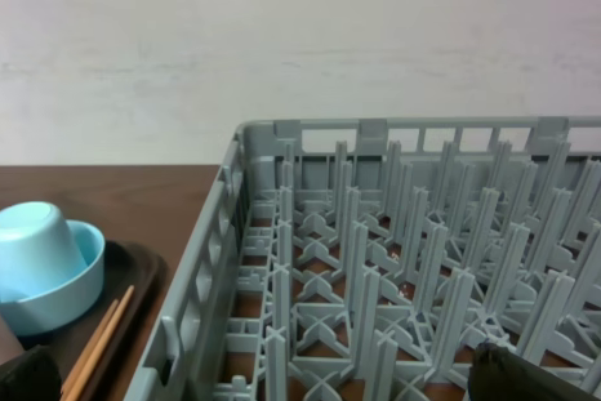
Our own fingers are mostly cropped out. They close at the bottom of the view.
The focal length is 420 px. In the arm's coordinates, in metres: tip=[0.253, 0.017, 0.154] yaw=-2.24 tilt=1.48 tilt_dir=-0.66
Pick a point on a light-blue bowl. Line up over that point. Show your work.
Light-blue bowl: pixel (59, 290)
Where the gripper would land: below the picture
Offset right in the picture ≈ -0.159 m
Offset up in the picture ≈ 0.189 m
Picture right, in the arm's axes = (cos(yaw), sin(yaw)) = (cos(-2.24), sin(-2.24)) = (-0.620, -0.784)
Picture up, in the arm's axes = (-sin(yaw), cos(yaw)) = (0.784, -0.620)
Move = offset right * picture right + offset up * picture up = -0.159 * (-0.620, -0.784) + 0.189 * (0.784, -0.620) = (0.247, 0.007) m
Target = tip + move = (0.253, 0.017) + (0.247, 0.007) = (0.500, 0.024) m
Length of the move = sqrt(0.247^2 + 0.007^2) = 0.247 m
Already lined up (within 0.02 m)? 0.247 >= 0.02, so no
